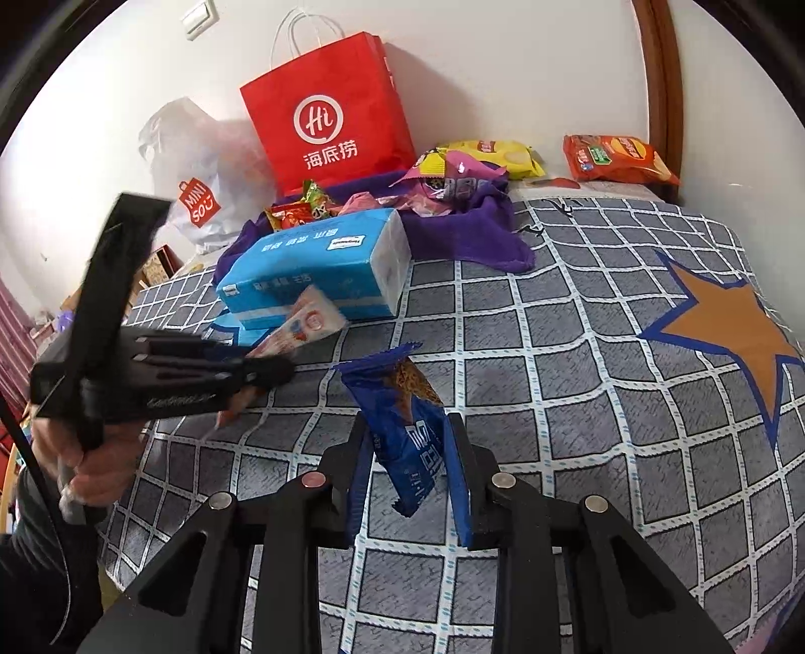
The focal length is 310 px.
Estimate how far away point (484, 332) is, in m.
0.199
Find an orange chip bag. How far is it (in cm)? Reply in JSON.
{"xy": [627, 160], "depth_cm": 33.1}
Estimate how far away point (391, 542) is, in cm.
12.1
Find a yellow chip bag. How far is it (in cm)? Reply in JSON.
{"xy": [512, 155], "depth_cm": 38.8}
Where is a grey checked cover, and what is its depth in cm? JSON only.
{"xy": [582, 407], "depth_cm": 13.9}
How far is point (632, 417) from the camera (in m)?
0.124
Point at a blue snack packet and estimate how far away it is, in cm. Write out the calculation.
Location: (401, 407)
Edge pixels: (377, 353), (433, 487)
Span in the image = √((433 - 377)² + (487 - 353)²) = 145 px
Actual span ≈ 5.4 cm
Depth = focal length × actual span / span in the image = 310 × 5.4 / 145 = 11.5 cm
